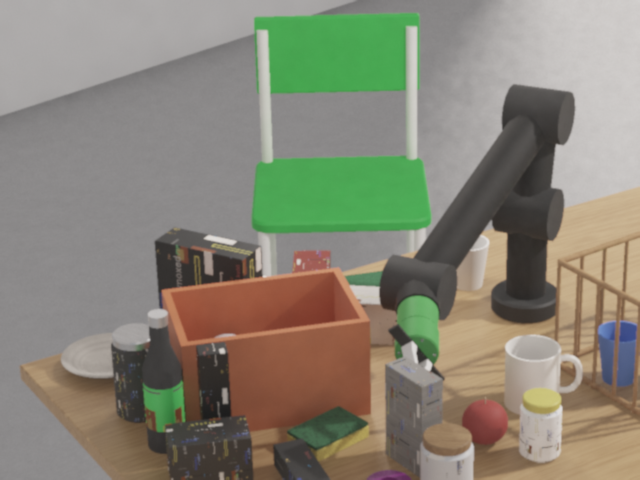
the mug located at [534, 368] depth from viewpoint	2.65 meters
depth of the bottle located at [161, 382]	2.56 meters
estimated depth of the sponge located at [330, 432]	2.61 meters
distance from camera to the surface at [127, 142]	5.82 meters
